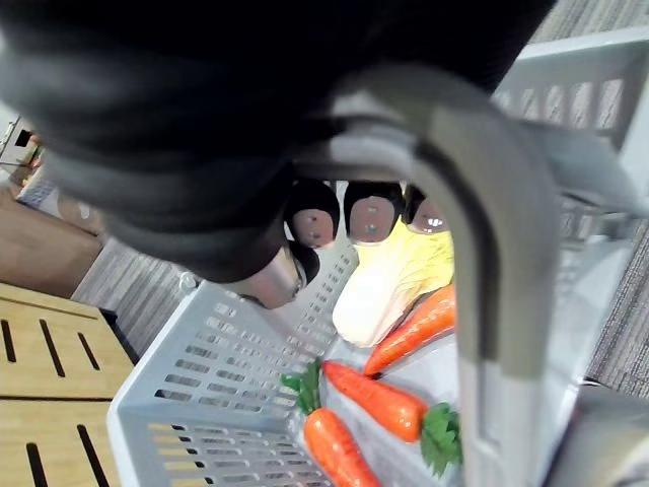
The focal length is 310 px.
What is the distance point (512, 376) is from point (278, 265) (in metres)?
0.063

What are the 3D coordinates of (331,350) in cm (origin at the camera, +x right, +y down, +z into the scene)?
(1.6, 10.7, 34.2)

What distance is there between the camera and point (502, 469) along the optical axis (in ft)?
0.258

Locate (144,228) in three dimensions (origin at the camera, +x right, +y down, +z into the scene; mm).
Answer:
(-35, -5, 62)

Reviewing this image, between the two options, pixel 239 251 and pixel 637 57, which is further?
pixel 637 57

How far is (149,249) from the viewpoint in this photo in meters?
0.068

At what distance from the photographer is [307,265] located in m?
0.115

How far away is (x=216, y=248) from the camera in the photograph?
0.068 m

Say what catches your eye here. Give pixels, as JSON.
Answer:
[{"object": "pale yellow cabbage", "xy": [394, 284]}]

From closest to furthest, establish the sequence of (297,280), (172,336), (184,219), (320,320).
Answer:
(184,219)
(297,280)
(172,336)
(320,320)

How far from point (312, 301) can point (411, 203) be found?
0.755ft

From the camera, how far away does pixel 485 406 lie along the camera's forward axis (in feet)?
0.227

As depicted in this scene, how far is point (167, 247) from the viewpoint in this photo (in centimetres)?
6.6

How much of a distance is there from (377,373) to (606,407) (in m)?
0.269

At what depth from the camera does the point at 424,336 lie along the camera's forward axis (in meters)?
0.295

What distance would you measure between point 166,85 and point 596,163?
98 mm

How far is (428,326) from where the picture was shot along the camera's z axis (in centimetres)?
30.0

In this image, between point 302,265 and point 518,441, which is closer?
point 518,441
